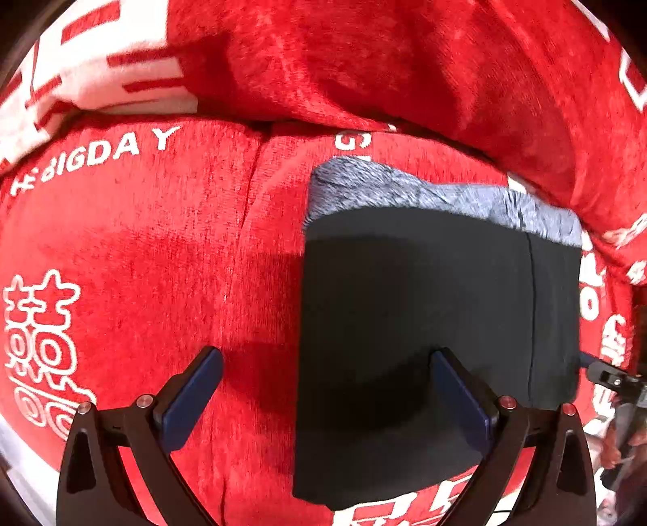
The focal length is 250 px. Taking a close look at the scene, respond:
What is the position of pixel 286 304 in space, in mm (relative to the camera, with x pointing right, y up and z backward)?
(-28, -21, -178)

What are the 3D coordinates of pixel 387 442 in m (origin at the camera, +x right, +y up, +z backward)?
(0.032, -0.088, -0.107)

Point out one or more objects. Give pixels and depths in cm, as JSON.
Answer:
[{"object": "red cushion", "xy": [162, 251], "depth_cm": 16.3}]

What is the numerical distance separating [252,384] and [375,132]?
23.9 cm

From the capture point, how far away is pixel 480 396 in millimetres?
68

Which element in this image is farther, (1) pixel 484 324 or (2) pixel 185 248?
(2) pixel 185 248

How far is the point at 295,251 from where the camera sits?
0.18 metres

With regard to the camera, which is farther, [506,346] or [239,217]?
[239,217]

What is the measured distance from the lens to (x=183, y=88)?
13.4 cm

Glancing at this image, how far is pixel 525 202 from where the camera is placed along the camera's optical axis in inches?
5.32

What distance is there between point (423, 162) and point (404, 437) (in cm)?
21.7

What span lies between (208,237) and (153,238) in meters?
0.05

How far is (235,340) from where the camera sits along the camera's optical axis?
174 millimetres

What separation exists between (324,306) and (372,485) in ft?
0.38

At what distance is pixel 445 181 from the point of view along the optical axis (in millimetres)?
203

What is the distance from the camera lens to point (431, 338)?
11.5 cm

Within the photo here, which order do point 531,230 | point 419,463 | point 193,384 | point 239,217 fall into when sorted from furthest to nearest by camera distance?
point 239,217 > point 531,230 > point 419,463 > point 193,384

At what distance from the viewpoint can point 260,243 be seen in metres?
0.18
